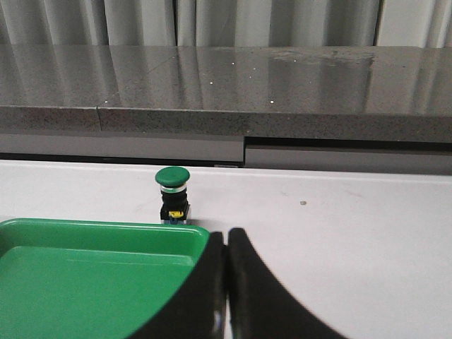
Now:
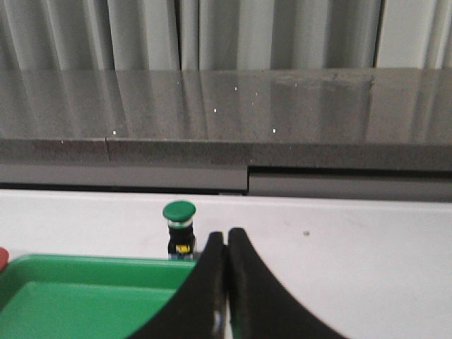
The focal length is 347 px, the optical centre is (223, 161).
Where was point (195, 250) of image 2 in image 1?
[189, 217]
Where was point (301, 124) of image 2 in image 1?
[300, 96]
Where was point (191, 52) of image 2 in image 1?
[188, 27]
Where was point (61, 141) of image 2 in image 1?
[51, 109]
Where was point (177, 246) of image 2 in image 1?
[170, 212]
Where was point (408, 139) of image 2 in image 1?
[409, 109]
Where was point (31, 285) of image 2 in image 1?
[18, 249]
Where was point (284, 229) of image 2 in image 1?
[280, 199]
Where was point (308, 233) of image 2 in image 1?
[305, 203]
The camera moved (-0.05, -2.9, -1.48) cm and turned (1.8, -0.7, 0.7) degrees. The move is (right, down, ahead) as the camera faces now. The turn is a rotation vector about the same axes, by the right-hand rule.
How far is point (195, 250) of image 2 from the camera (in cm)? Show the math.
In image 1: (189, 217)
Lens distortion: small
With the camera's turn undone = (189, 217) rotated by (-1.8, 0.7, -0.7) degrees = (194, 229)
Disparity in y = 229 − 250 = -21 px
Pixels from centre = 229 − 161 = 68 px
Depth = (focal length × move down − pixels from centre × move ahead) / disparity = (347 × (-2.9) − 68 × (-1.48)) / (-21) = (-1006.3 − (-100.64)) / (-21) = -905.66 / (-21) = 43.1 cm
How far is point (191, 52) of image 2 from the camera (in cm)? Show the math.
In image 1: (188, 27)
Lens distortion: small
With the camera's turn undone = (188, 27) rotated by (-1.8, 0.7, -0.7) degrees = (191, 40)
Disparity in y = 40 − 52 = -12 px
Pixels from centre = 40 − 161 = -121 px
Depth = (focal length × move down − pixels from centre × move ahead) / disparity = (347 × (-2.9) − (-121) × (-1.48)) / (-12) = (-1006.3 − 179.08) / (-12) = -1185.38 / (-12) = 98.8 cm
